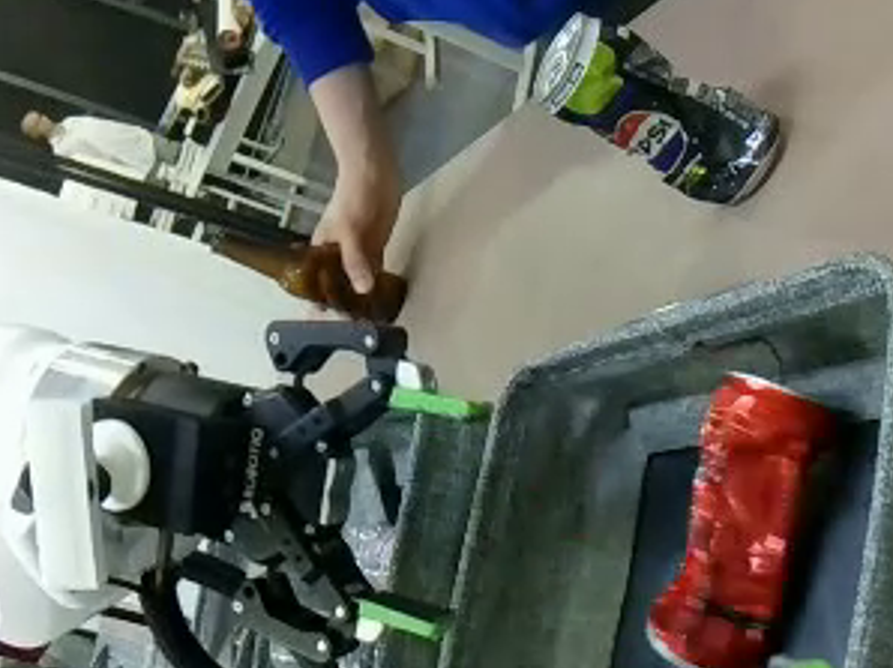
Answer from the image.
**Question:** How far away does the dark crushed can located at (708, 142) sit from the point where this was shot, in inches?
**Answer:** 21.6 in.

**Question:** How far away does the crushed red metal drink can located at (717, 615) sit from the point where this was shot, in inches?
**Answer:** 17.4 in.

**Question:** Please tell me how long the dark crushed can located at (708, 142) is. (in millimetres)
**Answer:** 133 mm.

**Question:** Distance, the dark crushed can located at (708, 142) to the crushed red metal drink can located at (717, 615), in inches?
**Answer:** 9.9 in.

